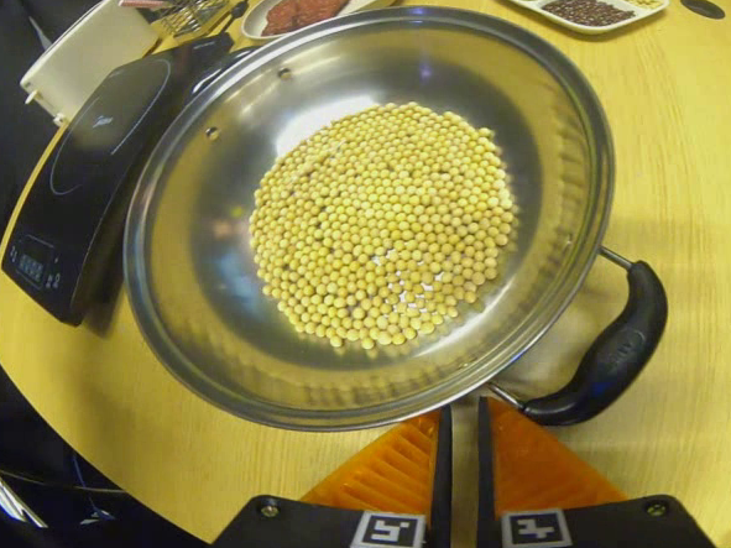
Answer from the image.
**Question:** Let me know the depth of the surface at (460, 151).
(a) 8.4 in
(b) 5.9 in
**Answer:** a

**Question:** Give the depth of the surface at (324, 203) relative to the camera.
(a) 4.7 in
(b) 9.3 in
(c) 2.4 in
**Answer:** b

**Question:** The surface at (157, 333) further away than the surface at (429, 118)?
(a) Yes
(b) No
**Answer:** b

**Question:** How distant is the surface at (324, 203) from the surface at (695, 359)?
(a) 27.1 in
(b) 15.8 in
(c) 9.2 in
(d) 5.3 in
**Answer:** c

